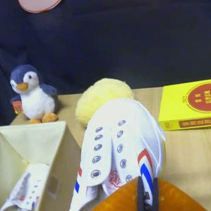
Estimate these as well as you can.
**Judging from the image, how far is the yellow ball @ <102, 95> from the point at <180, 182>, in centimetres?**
Close to 29.9 centimetres.

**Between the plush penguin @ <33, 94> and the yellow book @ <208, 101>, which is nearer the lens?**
The yellow book, I think.

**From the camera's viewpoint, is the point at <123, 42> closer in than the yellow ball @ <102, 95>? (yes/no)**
no

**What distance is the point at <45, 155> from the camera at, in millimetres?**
Roughly 413 millimetres from the viewpoint.

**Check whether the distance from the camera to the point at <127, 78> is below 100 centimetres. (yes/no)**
yes

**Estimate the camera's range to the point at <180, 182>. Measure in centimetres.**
Around 35.0 centimetres.

